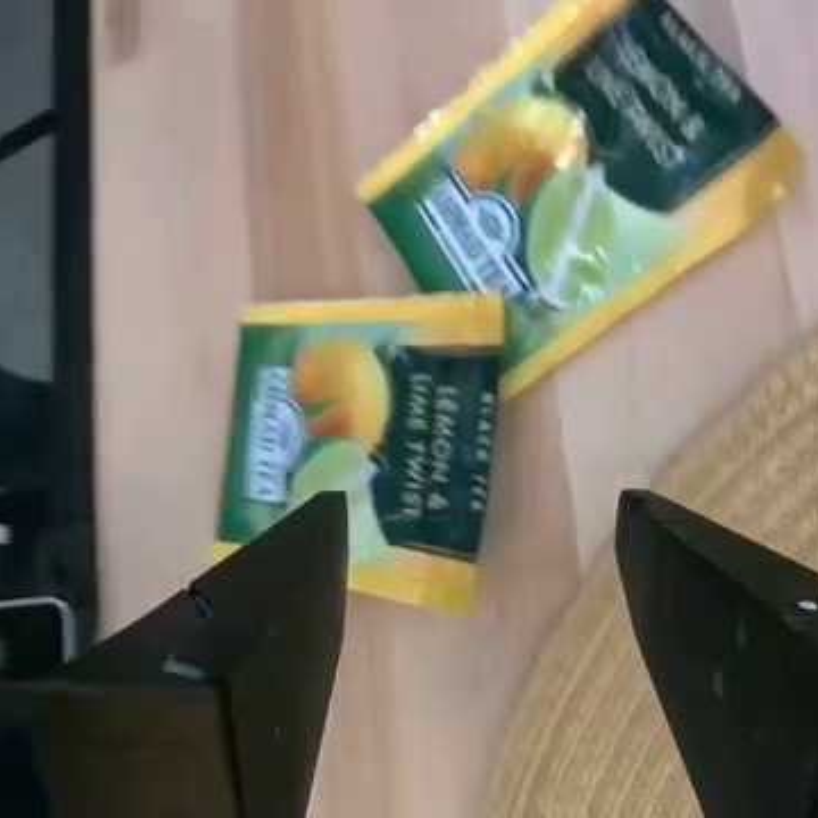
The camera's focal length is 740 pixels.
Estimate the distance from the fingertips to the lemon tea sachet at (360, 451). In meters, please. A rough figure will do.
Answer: 0.06
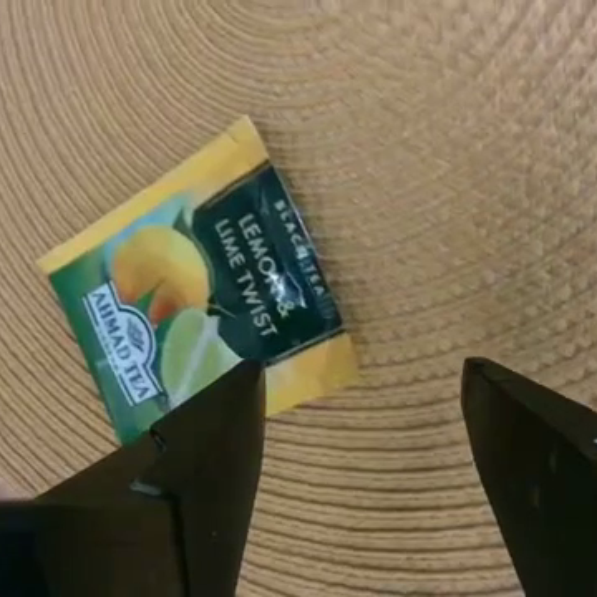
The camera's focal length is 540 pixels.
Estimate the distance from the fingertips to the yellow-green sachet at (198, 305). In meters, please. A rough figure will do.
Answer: 0.05
